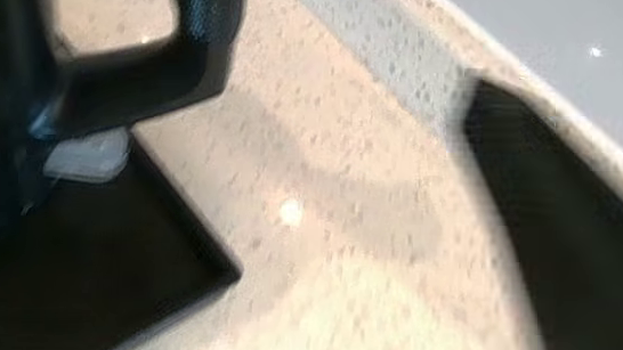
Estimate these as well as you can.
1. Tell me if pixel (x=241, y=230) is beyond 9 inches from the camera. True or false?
true
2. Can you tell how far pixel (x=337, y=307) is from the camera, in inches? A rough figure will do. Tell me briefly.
Looks like 11 inches.
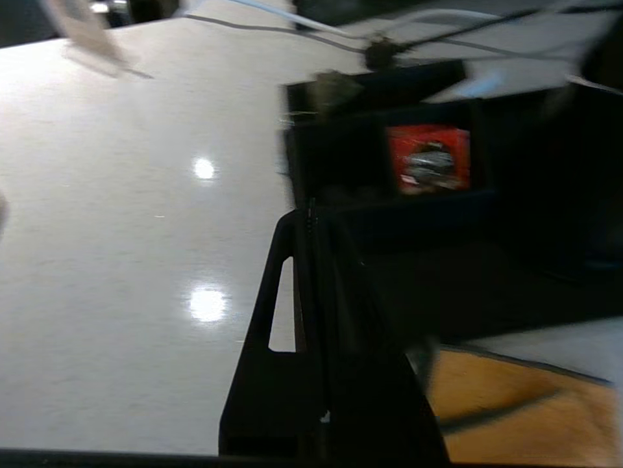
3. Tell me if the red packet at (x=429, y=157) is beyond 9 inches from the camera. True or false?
true
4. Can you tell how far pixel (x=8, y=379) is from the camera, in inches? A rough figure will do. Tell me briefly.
Looks like 14 inches.
